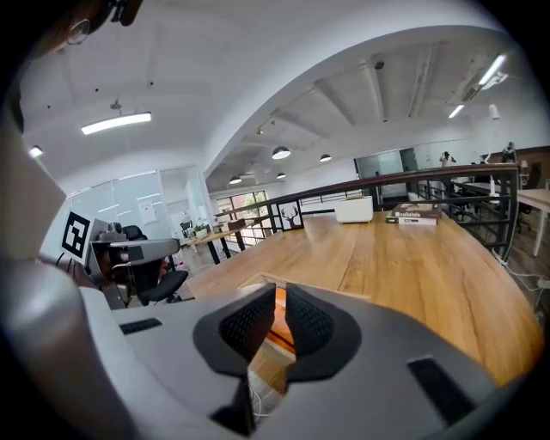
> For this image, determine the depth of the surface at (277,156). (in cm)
342.4
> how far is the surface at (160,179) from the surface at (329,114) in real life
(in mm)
5520
